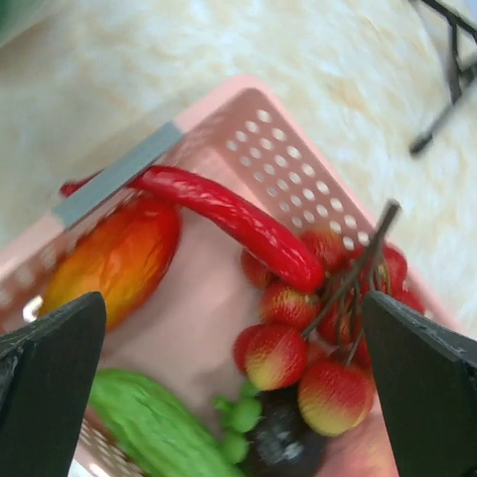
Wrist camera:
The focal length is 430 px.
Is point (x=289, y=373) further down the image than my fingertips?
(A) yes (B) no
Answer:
A
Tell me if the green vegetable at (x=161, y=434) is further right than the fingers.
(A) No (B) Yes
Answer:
A
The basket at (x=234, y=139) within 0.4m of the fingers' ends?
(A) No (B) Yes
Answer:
B
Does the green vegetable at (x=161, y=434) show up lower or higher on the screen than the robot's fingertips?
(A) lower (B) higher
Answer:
A
